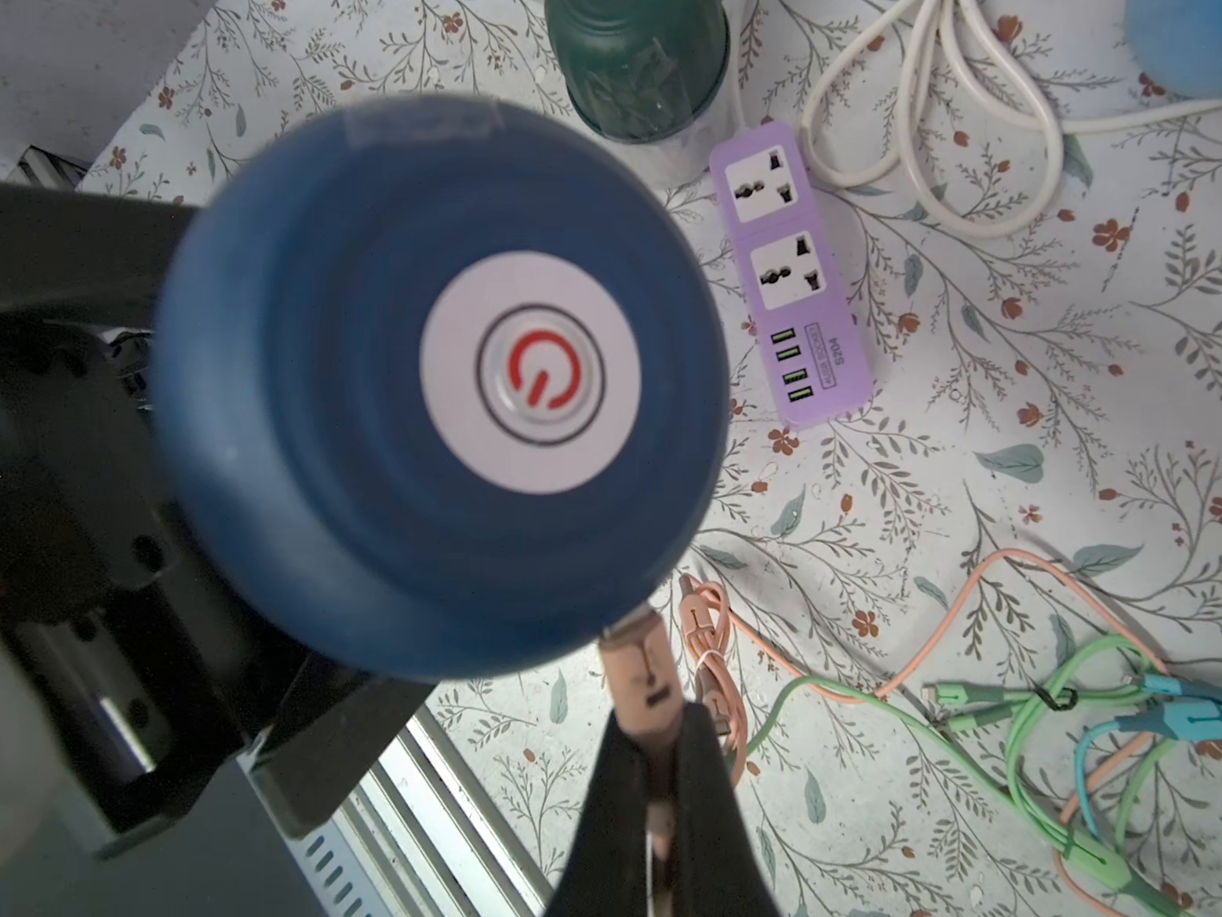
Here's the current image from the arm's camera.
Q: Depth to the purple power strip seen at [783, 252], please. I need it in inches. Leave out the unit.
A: 11
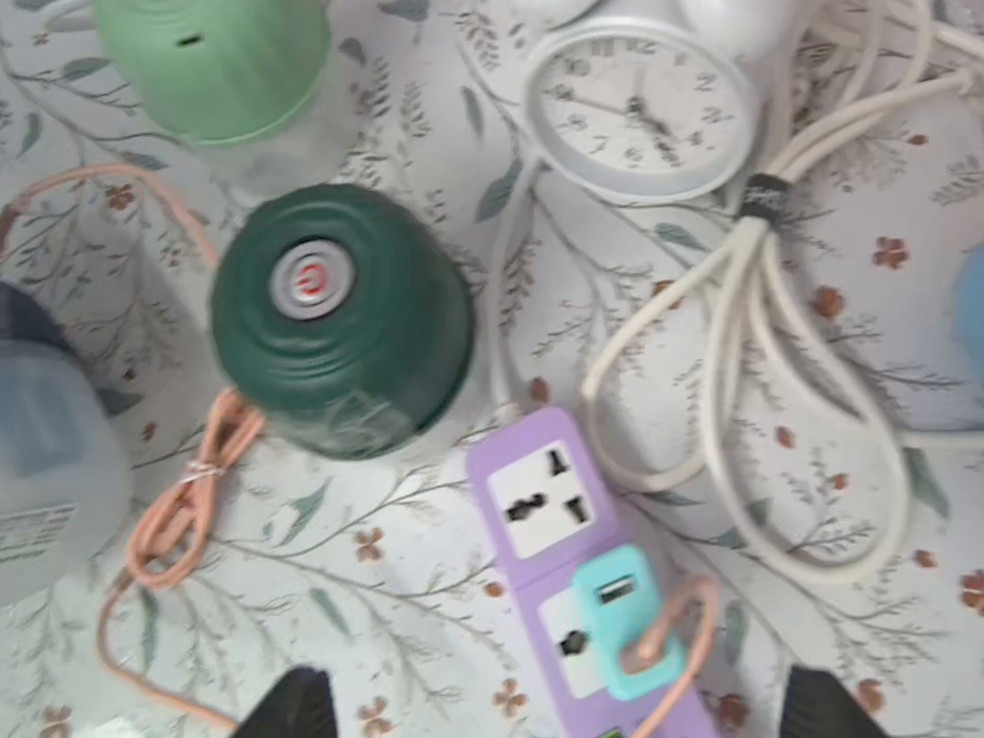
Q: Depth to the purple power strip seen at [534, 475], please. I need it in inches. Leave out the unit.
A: 11
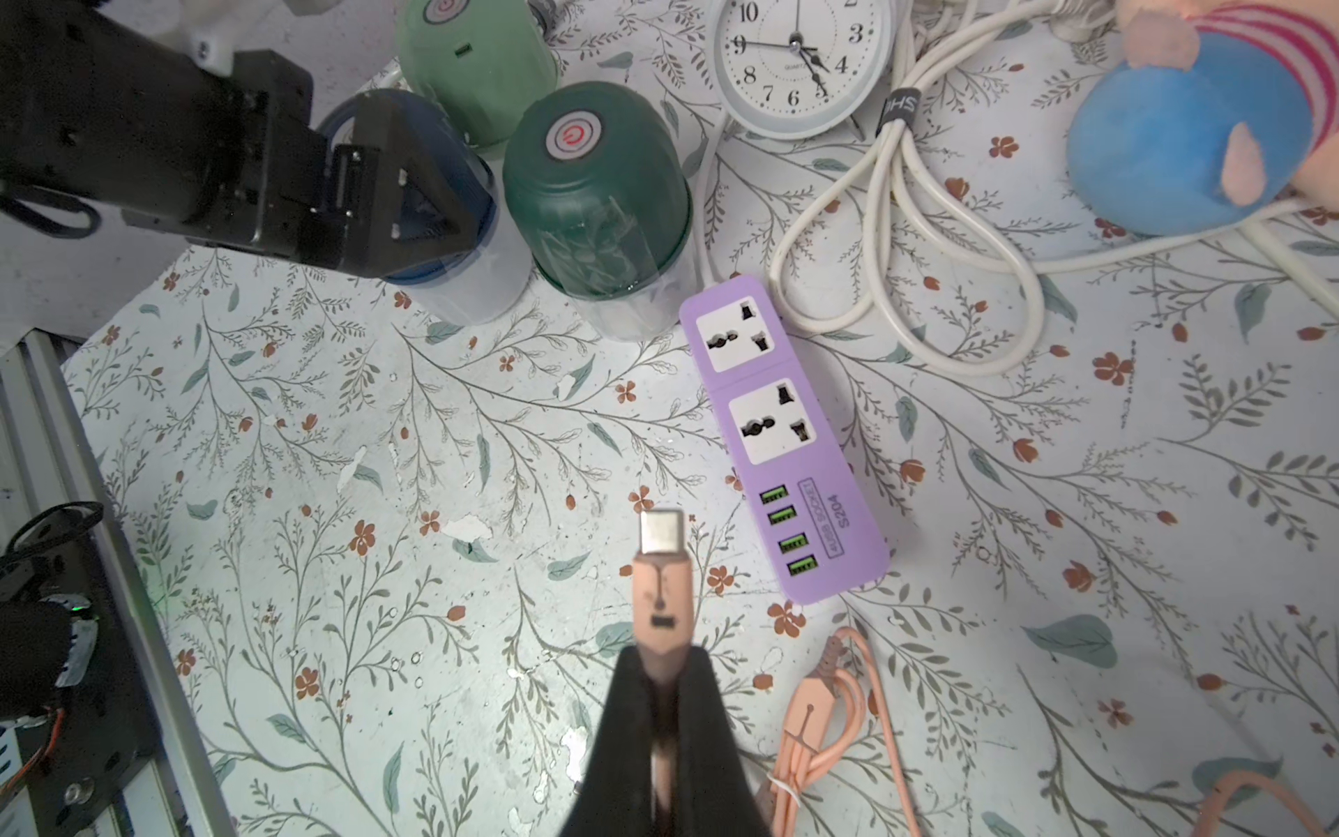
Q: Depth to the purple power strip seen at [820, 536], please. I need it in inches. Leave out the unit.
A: 8
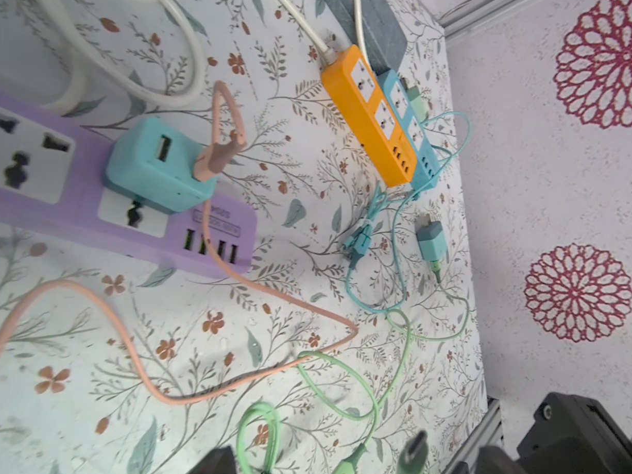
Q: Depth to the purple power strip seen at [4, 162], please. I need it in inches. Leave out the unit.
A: 6
